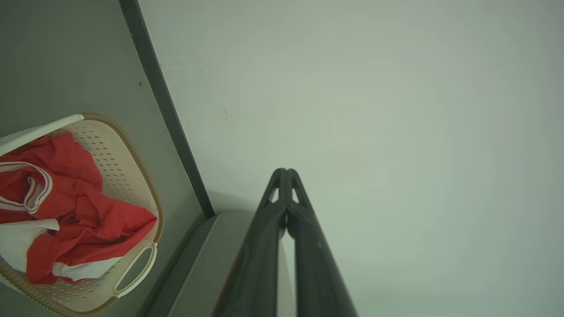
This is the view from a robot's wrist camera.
What distance separates the surface at (260, 24) from the surface at (468, 57)? Round it. Spell it out.

twenty inches

Estimate, in the real 3D scene, the distance from the surface at (365, 61) to the surface at (228, 31). Round it. Spell it out.

fourteen inches

What depth does the camera see the surface at (228, 31) at? Round it. Spell it out.

twenty-one inches

What depth does the camera see the surface at (365, 61) at? Round it. Spell it out.

twenty-one inches

Distance from the surface at (352, 227) to the surface at (513, 127)? Round it. Spell it out.

twenty-two inches

From this vantage point, how far off is the surface at (200, 110)? Round it. Spell it out.

twenty-six inches

How far into the scene is the surface at (260, 24), counting from the camera? Round it. Spell it out.

twenty inches

